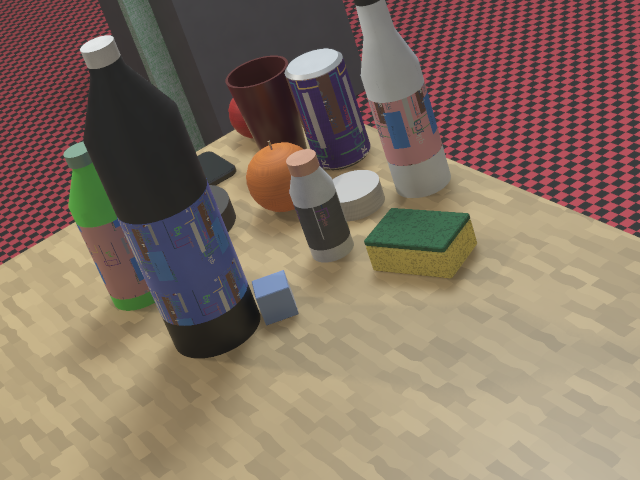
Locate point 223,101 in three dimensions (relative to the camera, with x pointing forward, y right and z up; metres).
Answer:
(2.933, -0.218, 0.313)

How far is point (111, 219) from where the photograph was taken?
1275 mm

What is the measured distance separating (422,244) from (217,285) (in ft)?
0.635

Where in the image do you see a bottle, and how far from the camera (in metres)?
[318, 208], 1.264 metres

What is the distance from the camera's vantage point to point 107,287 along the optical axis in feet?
4.363

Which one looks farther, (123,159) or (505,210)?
(505,210)

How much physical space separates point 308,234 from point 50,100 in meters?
2.555

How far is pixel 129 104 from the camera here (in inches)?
43.30

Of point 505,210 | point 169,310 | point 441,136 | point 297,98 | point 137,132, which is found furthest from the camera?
point 441,136

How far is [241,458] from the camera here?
1.085m

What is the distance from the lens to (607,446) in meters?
0.971

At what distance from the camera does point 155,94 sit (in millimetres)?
1118

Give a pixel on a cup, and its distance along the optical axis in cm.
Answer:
(266, 101), 144.8 cm

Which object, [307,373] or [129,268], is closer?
[307,373]

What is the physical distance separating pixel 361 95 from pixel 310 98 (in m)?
1.745

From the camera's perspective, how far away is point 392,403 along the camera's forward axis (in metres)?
1.086

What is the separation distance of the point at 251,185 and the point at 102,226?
7.10 inches

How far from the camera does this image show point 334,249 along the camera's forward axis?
1289 millimetres

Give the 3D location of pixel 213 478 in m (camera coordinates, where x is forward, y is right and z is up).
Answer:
(1.074, -0.088, -0.197)
